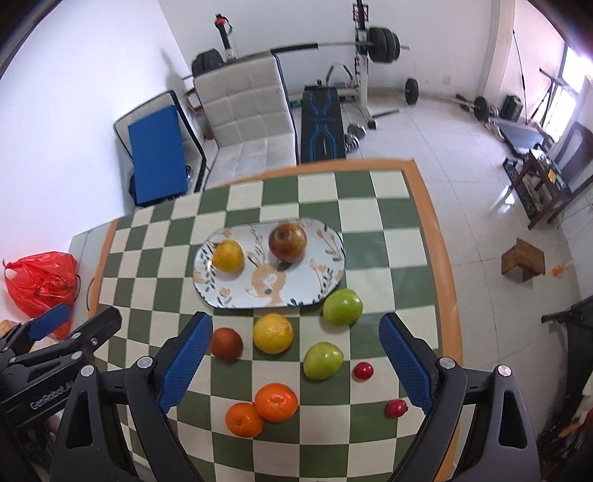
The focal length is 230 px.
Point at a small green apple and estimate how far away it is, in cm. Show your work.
Position in the image: (343, 307)
Endpoints: (323, 307), (363, 306)
Size in pixels = sqrt((363 - 323)^2 + (307 - 306)^2) = 40 px
True size ≈ 5.9 cm
Depth = focal length * true size / size in pixels = 230 * 5.9 / 40 = 33.9 cm
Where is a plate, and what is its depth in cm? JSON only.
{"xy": [268, 281], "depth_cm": 39.1}
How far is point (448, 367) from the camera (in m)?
0.06
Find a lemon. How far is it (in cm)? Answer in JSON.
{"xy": [272, 330], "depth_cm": 31.3}
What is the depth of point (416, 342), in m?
0.08
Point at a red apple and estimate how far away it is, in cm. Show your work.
Position in the image: (287, 241)
Endpoints: (282, 260), (291, 223)
Size in pixels = sqrt((291 - 282)^2 + (260 - 223)^2) = 38 px
True size ≈ 6.2 cm
Depth = focal length * true size / size in pixels = 230 * 6.2 / 38 = 37.5 cm
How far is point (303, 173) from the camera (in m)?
0.49
